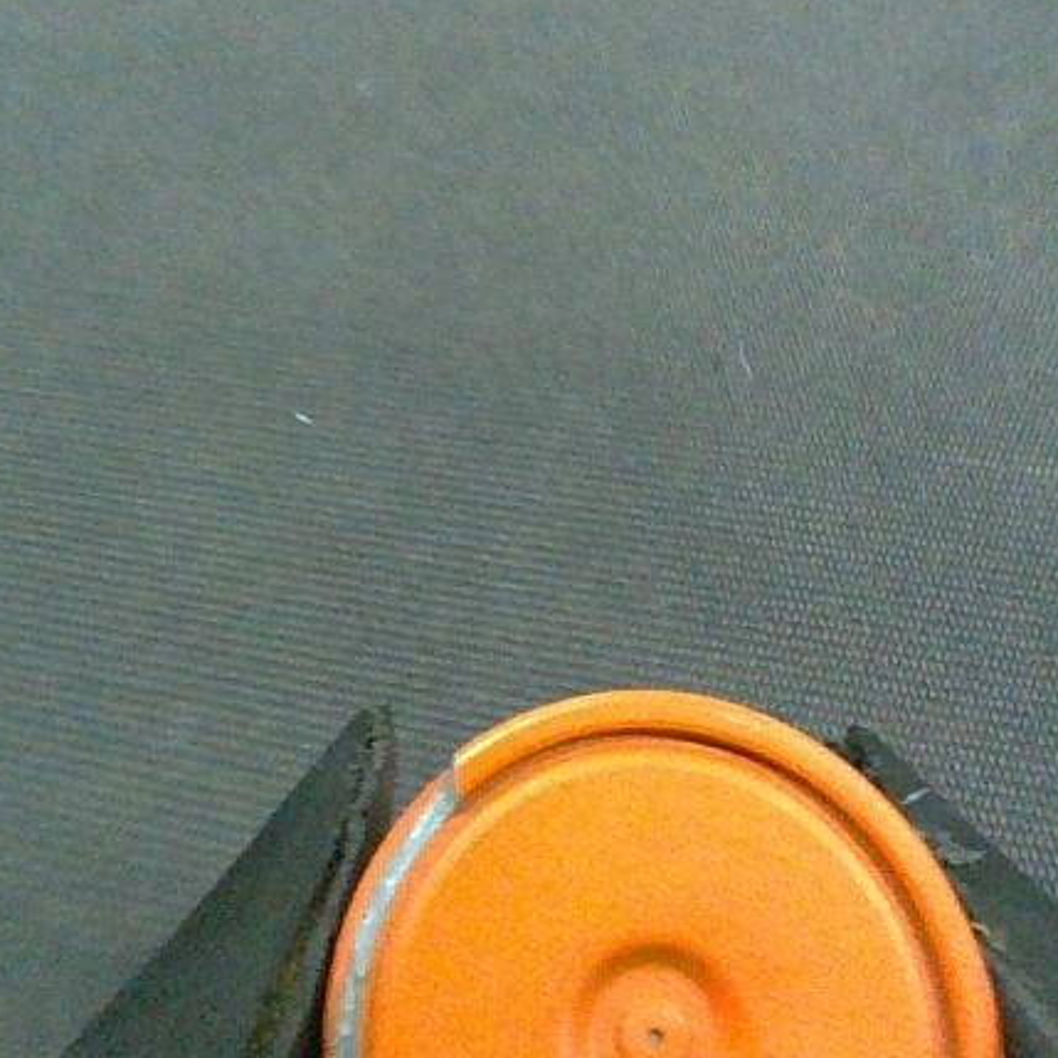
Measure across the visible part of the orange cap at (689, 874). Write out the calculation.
True size ≈ 4.1 cm
Edge pixels: (366, 874), (943, 874)
Size in the image = 943 - 366 = 577 px
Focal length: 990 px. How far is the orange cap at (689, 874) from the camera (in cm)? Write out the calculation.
Depth = focal length × true size / size in the image = 990 × 4.1 / 577 = 7.0 cm
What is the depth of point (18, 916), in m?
0.163
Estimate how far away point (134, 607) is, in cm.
18.8
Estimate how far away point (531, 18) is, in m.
0.262
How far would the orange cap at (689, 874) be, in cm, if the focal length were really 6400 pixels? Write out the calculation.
Depth = focal length × true size / size in the image = 6400 × 4.1 / 577 = 45.5 cm
